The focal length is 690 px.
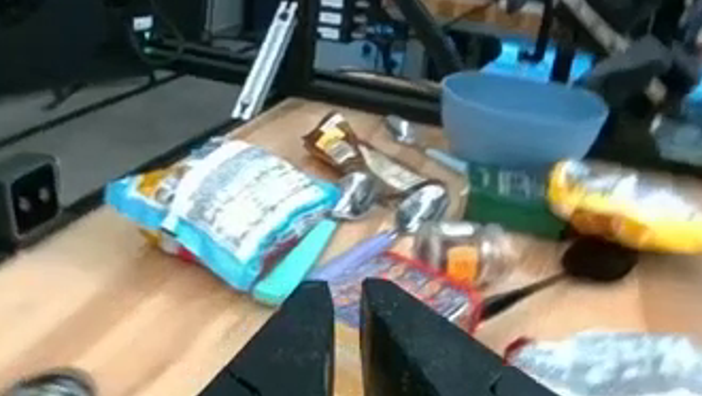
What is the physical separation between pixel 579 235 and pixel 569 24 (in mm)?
177

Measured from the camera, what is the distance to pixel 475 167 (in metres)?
0.580

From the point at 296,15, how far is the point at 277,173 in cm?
34.9

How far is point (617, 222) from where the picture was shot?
1.638 ft

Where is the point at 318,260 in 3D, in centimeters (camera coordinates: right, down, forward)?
(-2.3, 4.2, 46.3)

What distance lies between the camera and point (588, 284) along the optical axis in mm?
484

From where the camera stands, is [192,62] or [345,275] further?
[192,62]

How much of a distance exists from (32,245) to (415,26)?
0.462 metres

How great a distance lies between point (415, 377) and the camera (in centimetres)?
7.6

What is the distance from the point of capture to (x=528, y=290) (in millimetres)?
465

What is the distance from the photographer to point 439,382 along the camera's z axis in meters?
0.073

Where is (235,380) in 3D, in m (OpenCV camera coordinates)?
(-0.012, 0.019, 0.072)

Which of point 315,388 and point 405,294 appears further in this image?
point 405,294

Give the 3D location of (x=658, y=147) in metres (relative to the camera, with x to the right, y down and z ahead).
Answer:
(0.305, -0.050, 0.717)

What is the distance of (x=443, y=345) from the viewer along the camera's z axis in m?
0.081

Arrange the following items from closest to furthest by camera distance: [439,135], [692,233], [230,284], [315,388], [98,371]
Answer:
[315,388] < [98,371] < [230,284] < [692,233] < [439,135]

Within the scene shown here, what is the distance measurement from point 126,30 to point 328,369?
0.854 metres

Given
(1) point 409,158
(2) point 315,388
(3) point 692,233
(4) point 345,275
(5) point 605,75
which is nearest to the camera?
(2) point 315,388

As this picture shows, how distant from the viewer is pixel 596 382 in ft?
1.062

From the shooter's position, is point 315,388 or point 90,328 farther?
point 90,328

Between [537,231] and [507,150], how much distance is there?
0.093m

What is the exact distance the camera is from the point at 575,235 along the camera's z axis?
21.22 inches

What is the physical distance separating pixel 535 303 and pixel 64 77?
3401 millimetres
